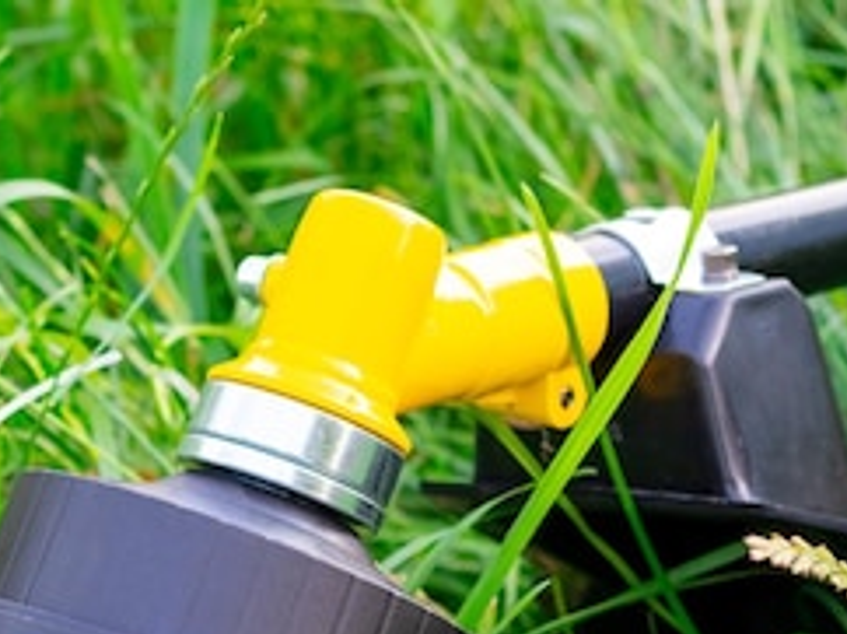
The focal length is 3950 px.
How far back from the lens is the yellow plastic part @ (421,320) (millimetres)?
Estimated at 908 mm.
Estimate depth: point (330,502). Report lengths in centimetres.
89.1 cm from the camera.
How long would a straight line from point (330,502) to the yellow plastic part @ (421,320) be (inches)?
Approximately 2.0 in.
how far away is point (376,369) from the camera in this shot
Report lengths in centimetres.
I'd estimate 90.4 cm.
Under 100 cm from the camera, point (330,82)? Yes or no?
no
